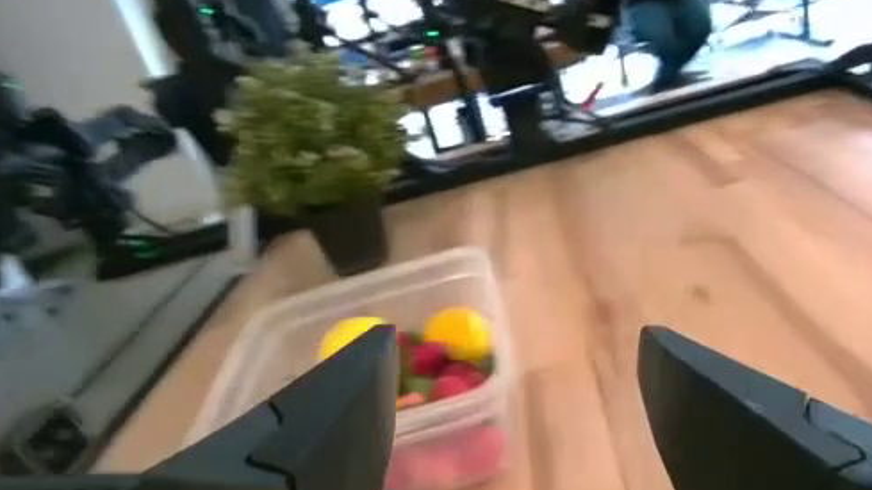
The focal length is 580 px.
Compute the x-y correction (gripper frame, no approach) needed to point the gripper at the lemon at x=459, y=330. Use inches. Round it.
1 in left / 5 in down
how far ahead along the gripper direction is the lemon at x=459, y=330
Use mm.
233 mm
